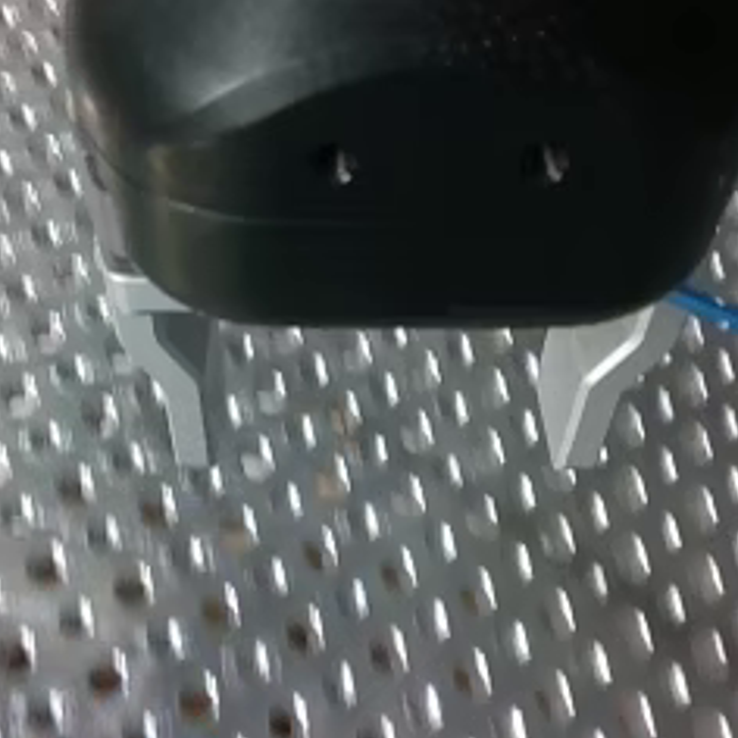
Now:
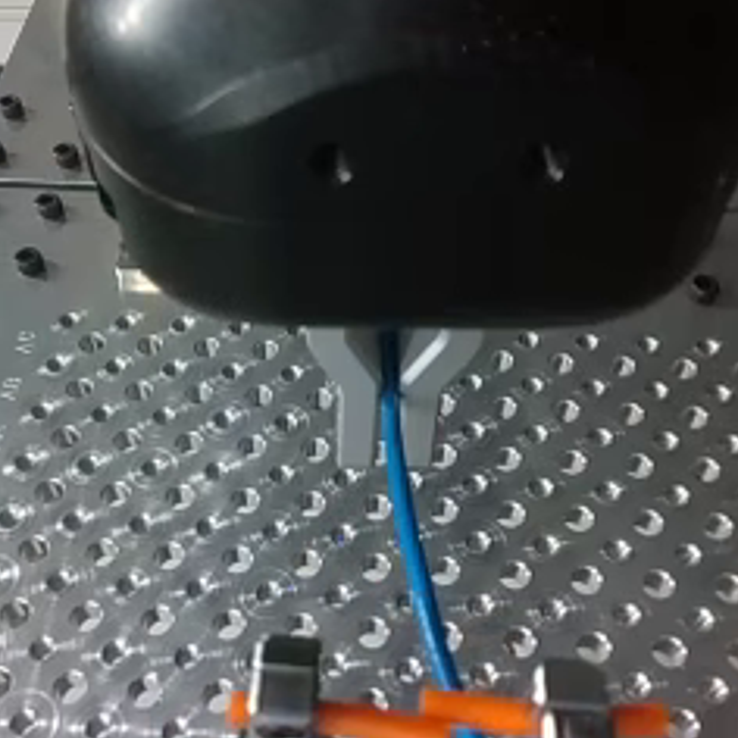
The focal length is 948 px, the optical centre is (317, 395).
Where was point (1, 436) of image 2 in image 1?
out of view
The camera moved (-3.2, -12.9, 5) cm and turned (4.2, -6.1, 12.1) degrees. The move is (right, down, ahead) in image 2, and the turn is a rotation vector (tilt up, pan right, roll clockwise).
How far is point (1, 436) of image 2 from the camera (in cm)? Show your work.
Match in image 1: out of view, so can't triangulate
Depth ≈ 30.4 cm
